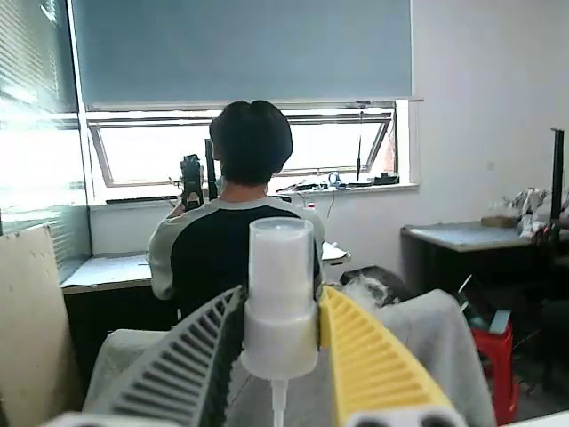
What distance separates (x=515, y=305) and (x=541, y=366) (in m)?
0.332

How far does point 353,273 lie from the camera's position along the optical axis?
2.623 m

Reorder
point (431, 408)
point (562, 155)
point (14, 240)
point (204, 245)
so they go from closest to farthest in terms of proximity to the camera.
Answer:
point (431, 408)
point (204, 245)
point (14, 240)
point (562, 155)

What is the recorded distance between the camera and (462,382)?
0.576 metres

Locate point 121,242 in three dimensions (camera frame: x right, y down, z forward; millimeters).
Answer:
(-950, 160, 2337)

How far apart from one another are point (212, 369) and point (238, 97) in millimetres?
2442

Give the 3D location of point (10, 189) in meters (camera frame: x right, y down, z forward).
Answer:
(-0.941, -0.088, 1.378)

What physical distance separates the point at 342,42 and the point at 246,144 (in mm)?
1765

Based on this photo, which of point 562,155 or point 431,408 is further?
point 562,155

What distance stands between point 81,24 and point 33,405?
197.9 centimetres

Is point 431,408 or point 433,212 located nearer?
point 431,408

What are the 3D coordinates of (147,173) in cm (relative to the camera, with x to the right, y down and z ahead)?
(-85.3, -25.4, 248.9)

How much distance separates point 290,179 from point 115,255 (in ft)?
3.844

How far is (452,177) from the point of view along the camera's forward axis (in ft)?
8.736

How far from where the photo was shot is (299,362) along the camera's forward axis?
0.395 feet

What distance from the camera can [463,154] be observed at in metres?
2.652

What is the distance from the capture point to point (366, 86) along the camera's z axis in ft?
8.185

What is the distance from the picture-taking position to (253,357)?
12.2 centimetres

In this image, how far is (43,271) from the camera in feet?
4.474

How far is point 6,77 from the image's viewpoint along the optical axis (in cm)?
142.6

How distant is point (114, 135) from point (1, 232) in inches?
50.50

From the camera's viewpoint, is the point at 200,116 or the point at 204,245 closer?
the point at 204,245

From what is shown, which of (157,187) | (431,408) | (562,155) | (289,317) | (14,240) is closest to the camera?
(431,408)
